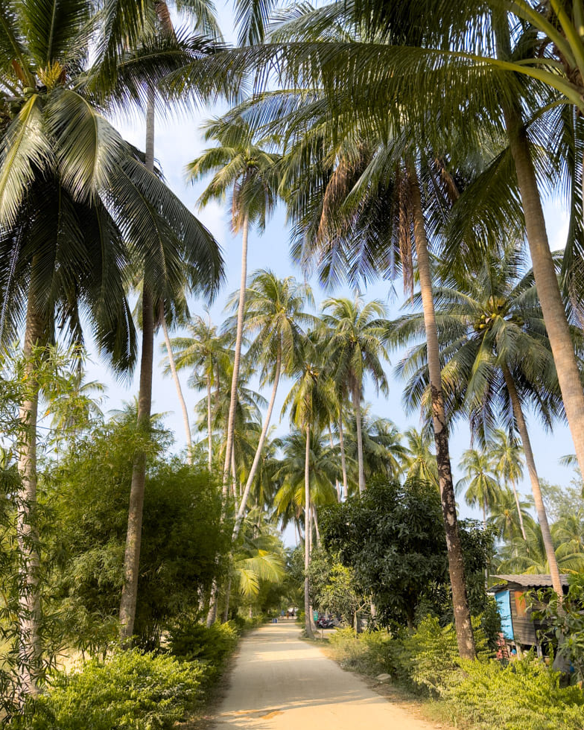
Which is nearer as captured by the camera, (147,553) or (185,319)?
(147,553)

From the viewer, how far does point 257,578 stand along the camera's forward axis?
85.3 ft

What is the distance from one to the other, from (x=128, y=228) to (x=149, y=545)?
225 inches

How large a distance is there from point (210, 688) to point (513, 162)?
1106 centimetres

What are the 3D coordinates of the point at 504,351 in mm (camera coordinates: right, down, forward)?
(5873, -381, 15331)

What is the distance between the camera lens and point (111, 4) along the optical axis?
24.2ft

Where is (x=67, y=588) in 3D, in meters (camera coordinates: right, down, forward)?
(-3.86, 3.85, 9.61)

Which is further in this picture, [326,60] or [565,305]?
[565,305]

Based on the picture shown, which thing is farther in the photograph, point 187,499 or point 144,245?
point 187,499

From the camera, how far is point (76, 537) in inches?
379

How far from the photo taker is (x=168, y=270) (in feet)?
30.8

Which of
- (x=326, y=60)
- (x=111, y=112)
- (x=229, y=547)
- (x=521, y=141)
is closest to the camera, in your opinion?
(x=326, y=60)

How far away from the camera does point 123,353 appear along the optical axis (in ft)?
38.1

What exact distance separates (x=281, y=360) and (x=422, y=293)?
42.9 ft

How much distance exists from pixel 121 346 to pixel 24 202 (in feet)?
10.9

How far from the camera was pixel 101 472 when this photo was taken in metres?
9.58

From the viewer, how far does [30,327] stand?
8293 millimetres

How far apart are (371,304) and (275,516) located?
19839mm

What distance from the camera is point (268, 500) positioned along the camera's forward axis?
146 feet

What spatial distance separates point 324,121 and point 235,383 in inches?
540

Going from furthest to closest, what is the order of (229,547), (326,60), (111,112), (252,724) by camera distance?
1. (229,547)
2. (111,112)
3. (252,724)
4. (326,60)

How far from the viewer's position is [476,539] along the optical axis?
1169 cm

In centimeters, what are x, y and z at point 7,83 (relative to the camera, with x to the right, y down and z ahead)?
(-451, -447, 885)
